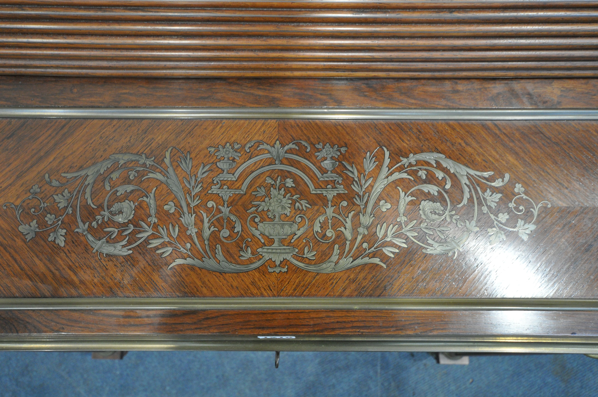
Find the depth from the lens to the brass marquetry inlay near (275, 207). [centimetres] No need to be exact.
42
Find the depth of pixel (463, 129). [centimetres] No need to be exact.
43
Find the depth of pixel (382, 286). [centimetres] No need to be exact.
42
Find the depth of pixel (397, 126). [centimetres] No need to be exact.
43
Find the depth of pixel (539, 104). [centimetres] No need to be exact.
43
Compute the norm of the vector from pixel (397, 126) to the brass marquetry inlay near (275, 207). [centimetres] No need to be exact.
15
